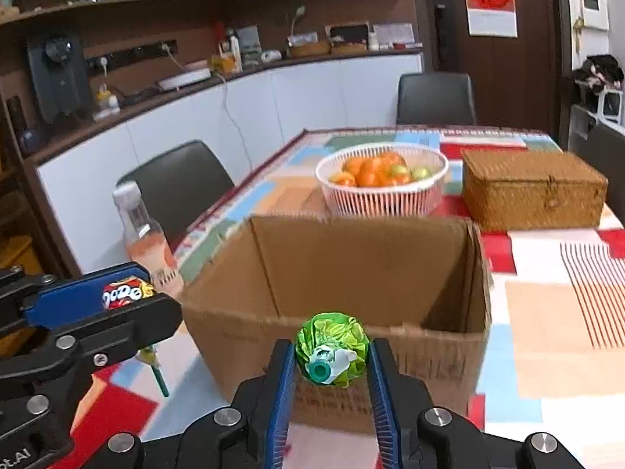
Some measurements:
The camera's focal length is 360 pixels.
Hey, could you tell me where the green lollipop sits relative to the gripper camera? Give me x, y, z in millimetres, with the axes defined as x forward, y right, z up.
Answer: (107, 0, -28)
